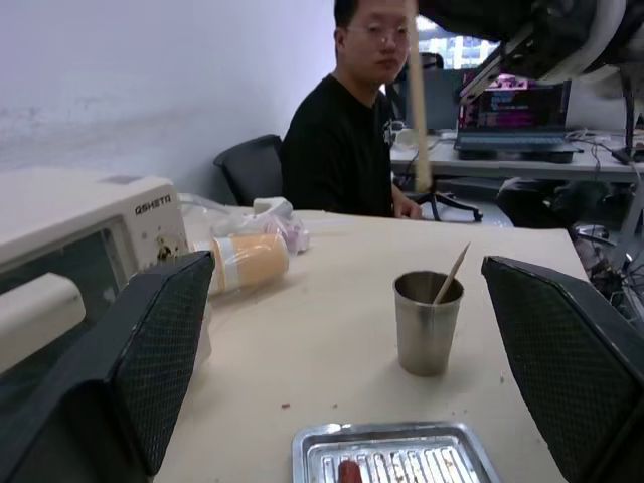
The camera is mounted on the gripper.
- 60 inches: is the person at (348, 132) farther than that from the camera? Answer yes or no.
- no
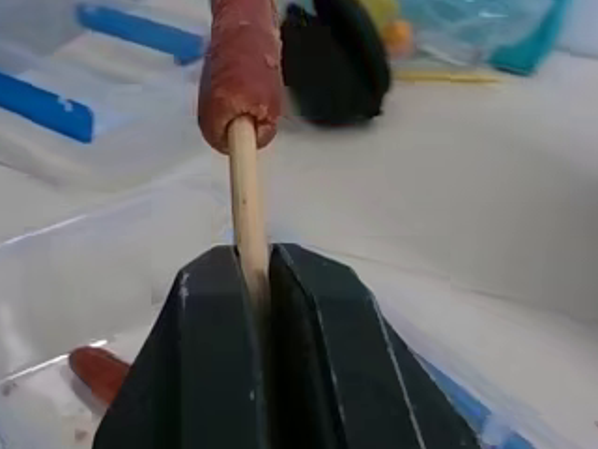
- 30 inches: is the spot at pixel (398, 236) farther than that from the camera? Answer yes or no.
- no
